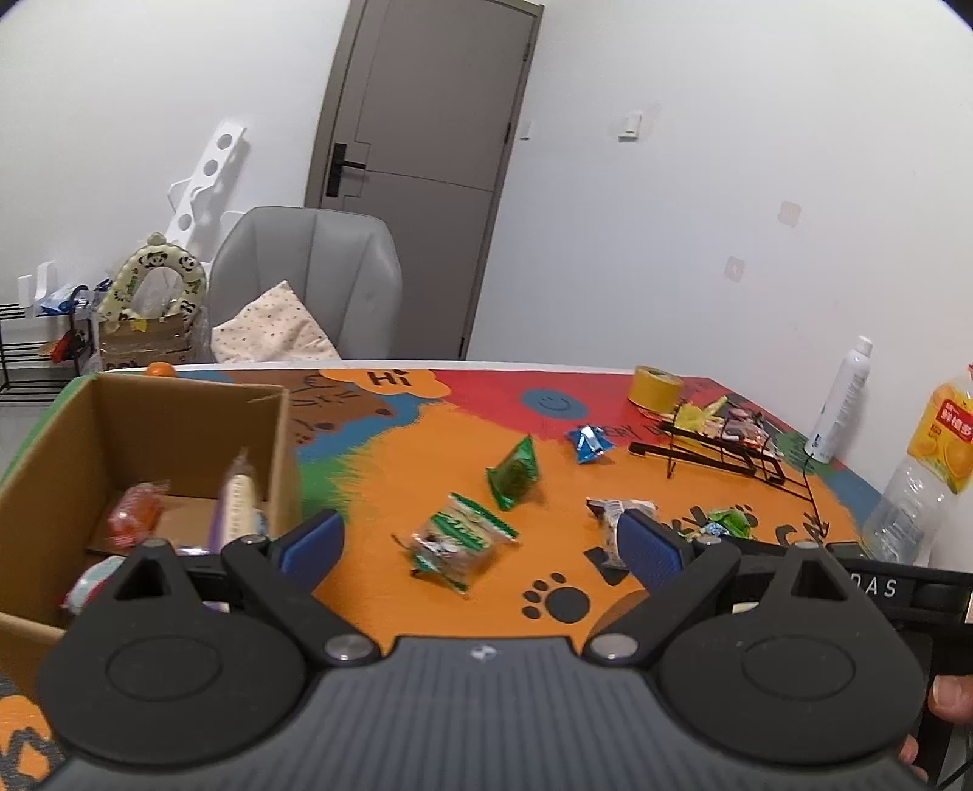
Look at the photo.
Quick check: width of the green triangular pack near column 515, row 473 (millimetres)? 36 millimetres.
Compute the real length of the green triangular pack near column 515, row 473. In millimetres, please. 51 millimetres.
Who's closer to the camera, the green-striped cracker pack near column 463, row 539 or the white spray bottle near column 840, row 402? The green-striped cracker pack.
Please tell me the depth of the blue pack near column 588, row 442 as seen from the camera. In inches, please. 19.0 inches.
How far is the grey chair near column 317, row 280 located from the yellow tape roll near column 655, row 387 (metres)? 0.820 metres.
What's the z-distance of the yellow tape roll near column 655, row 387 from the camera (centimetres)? 64.9 centimetres.
